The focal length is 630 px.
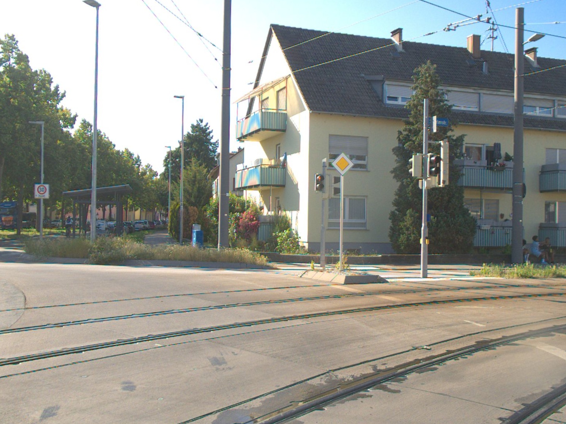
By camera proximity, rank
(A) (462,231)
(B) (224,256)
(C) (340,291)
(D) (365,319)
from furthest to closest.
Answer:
(A) (462,231), (B) (224,256), (C) (340,291), (D) (365,319)

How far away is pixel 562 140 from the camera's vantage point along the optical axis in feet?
115

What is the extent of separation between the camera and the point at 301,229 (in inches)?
1220

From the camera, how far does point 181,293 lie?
1174 centimetres

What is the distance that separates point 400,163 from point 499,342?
1972cm

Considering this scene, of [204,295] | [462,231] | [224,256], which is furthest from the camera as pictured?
[462,231]

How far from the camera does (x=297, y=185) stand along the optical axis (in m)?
31.7

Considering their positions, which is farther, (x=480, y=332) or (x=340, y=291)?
(x=340, y=291)

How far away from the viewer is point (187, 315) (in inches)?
367

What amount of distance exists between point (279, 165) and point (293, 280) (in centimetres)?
1866

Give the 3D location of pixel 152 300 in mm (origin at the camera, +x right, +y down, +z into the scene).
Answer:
(-2226, 1441, 10767)

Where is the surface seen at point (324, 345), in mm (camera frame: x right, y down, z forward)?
(495, 1514, 7546)

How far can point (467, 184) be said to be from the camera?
31422mm

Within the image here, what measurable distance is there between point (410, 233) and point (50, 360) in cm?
2204

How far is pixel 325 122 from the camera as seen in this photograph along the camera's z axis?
30.3 meters

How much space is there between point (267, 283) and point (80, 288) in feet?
13.1

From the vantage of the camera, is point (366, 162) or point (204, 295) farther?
point (366, 162)

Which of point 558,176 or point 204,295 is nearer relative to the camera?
point 204,295

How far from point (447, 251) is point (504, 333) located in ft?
61.5

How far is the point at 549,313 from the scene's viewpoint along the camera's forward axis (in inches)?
419

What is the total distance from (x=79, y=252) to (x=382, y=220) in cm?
1515

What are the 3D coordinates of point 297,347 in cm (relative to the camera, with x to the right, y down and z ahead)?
(17, 151, 741)

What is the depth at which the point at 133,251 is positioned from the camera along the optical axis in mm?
21292
